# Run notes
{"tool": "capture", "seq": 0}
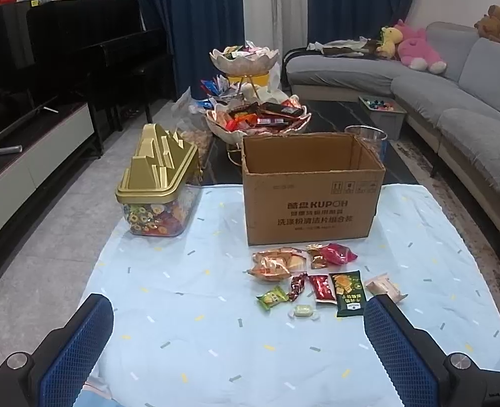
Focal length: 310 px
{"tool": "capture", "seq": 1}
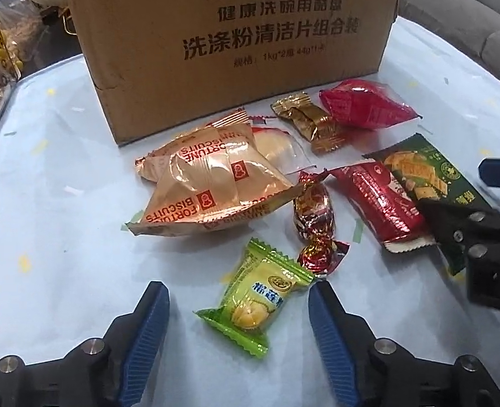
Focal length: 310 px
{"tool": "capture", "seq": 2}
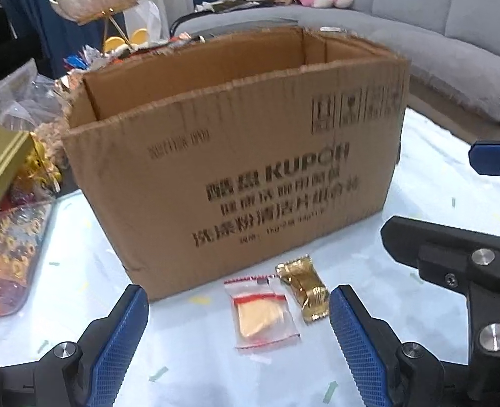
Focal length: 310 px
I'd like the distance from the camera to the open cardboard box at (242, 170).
18.0 cm
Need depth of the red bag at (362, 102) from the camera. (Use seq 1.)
15.8 cm
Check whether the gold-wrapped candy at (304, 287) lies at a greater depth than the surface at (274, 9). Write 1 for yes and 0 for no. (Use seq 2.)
0
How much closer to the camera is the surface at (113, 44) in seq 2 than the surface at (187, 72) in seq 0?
162.9 cm
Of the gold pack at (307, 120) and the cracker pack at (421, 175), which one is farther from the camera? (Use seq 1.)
the gold pack
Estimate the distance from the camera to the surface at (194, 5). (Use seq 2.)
213.1 cm
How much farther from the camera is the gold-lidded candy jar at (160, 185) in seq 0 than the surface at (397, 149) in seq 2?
29.7 cm
